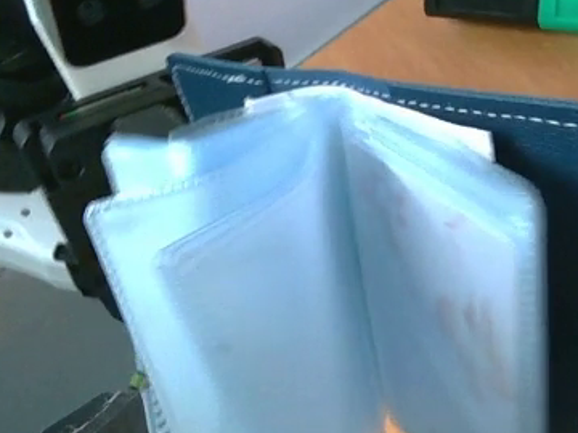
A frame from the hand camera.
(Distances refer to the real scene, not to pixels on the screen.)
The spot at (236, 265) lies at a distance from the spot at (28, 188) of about 27.0 centimetres.
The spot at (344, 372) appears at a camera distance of 13.3 centimetres.
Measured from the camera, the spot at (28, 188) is 35.1 centimetres away.
